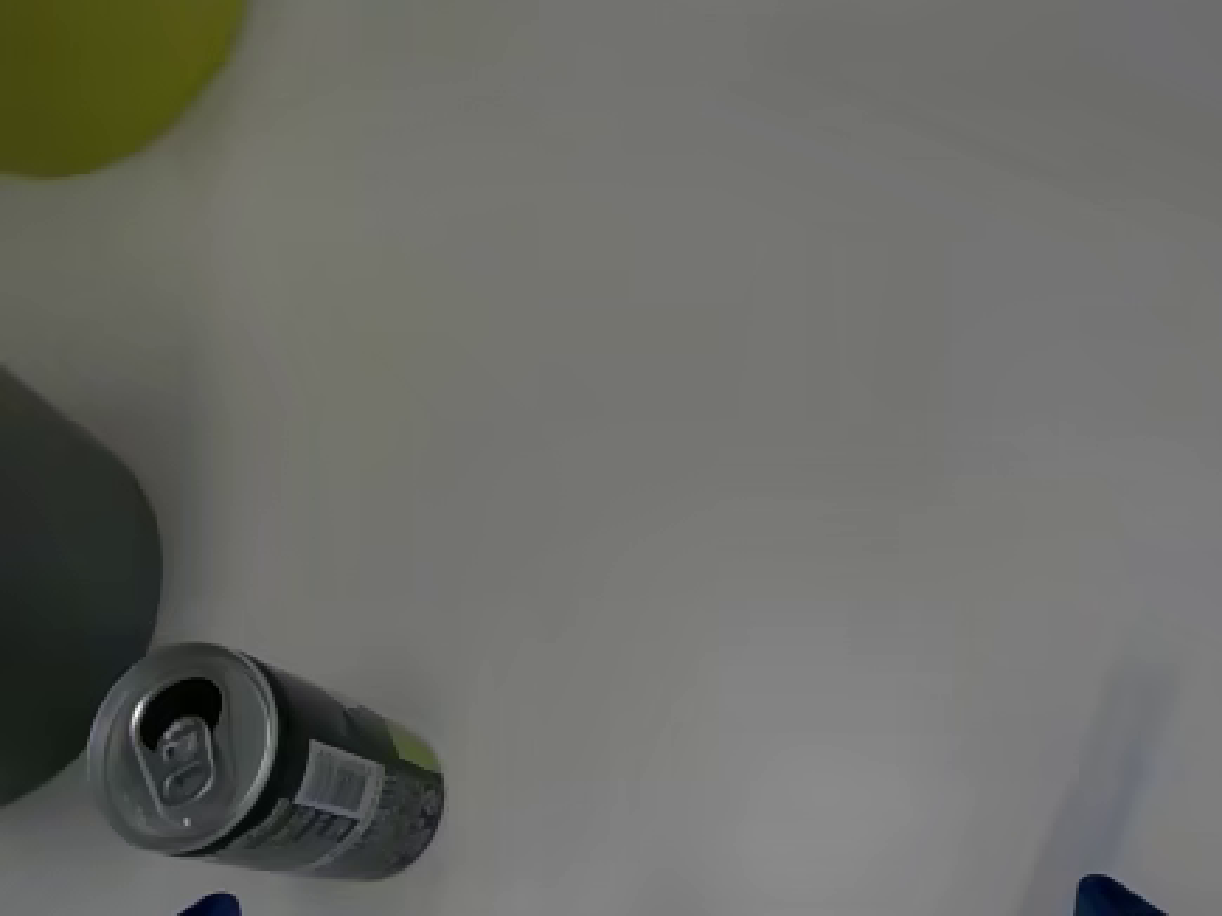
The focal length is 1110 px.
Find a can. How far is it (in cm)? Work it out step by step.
Location: (265, 765)
Opposite edges: (243, 866), (291, 675)
Size in the image = √((291 - 243)² + (866 - 675)²) = 197 px
True size ≈ 5.0 cm
Depth = focal length · true size / size in the image = 1110 · 5.0 / 197 = 28.2 cm
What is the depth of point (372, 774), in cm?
31.1
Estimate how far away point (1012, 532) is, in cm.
35.1
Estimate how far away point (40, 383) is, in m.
0.449
